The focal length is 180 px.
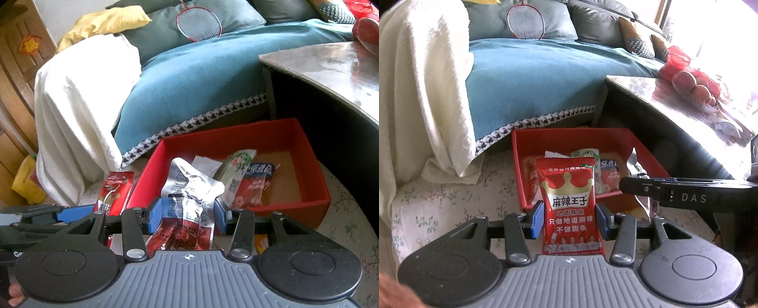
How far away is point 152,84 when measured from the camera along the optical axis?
1.223 ft

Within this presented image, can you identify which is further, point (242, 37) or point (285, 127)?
point (242, 37)

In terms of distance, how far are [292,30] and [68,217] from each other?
0.74 meters

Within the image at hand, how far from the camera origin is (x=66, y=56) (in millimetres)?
301

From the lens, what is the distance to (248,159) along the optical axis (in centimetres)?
31.0

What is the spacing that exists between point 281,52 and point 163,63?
43.9 cm

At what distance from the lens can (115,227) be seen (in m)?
0.09

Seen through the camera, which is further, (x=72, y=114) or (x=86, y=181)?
(x=86, y=181)

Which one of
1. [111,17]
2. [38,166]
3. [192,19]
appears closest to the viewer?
[38,166]

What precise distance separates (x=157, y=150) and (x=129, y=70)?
0.33 m

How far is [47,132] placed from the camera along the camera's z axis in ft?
1.13

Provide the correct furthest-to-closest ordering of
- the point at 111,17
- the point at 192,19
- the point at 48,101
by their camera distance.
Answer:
the point at 192,19 > the point at 111,17 > the point at 48,101

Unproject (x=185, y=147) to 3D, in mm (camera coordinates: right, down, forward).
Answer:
(-8, -28, 378)

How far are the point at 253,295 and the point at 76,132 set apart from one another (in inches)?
15.38

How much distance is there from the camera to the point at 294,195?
243 millimetres

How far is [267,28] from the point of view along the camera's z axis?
49.1 centimetres

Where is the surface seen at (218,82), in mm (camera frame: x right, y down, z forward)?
(59, -160, 336)

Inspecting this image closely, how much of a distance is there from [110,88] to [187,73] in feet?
0.63

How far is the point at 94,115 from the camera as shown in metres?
0.31

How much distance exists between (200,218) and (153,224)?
0.134 feet

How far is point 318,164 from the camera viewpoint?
0.19 m

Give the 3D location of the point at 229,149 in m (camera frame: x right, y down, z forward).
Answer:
(0.081, -0.022, 0.352)
